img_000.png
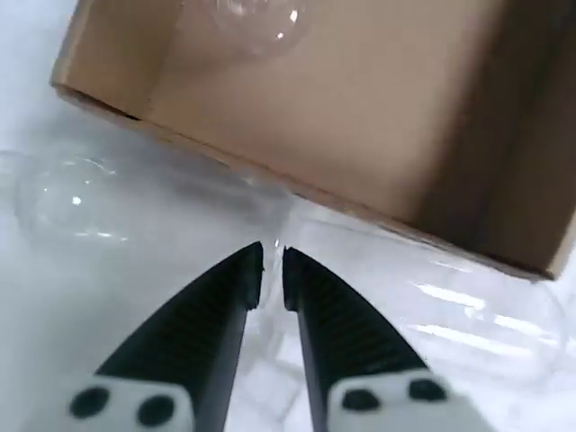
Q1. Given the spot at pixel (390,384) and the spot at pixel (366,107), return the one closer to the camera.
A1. spot at pixel (390,384)

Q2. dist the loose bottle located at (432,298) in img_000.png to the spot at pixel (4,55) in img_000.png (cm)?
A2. 20.8

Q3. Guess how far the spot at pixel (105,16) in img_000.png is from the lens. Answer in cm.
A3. 13.0

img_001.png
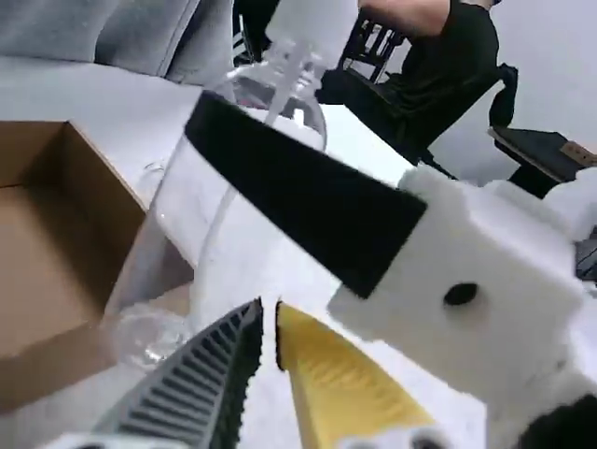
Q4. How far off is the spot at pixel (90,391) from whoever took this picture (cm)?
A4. 21.9

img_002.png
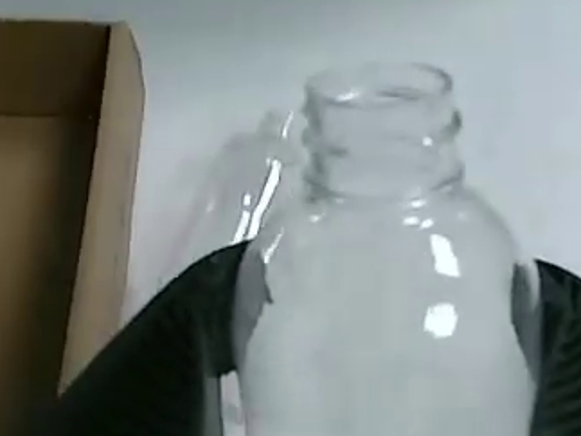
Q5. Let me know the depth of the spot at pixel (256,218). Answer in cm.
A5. 31.8

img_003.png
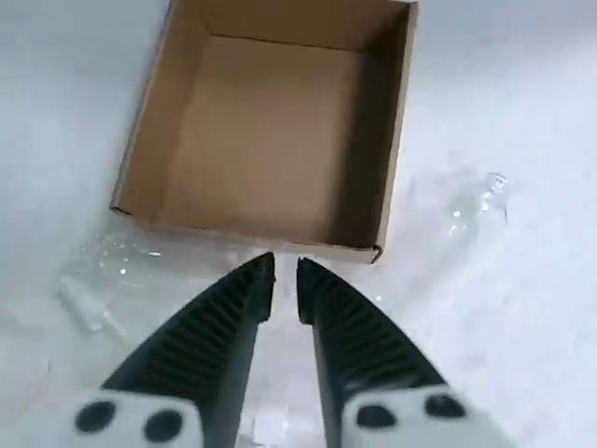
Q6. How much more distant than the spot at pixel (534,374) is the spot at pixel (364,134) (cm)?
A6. 4.9

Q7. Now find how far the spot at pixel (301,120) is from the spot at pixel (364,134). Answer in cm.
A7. 4.6

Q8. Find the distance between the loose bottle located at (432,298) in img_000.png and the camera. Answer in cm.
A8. 16.7

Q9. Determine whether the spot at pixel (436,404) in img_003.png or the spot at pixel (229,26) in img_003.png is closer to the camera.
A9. spot at pixel (436,404) in img_003.png

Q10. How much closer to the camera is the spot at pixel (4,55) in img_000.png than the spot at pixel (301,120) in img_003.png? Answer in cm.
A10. 12.9

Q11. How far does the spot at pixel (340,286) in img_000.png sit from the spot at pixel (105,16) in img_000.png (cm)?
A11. 11.3

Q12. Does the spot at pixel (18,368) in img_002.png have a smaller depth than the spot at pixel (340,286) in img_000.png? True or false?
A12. False

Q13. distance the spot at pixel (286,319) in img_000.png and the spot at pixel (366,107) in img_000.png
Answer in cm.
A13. 9.7

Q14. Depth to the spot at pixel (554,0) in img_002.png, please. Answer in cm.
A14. 39.2

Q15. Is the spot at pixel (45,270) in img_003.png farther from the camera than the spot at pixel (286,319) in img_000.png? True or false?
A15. True

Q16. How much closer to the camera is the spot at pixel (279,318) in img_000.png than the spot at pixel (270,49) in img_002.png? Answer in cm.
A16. 19.8

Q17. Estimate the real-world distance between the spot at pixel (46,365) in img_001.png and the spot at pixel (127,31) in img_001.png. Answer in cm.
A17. 37.1

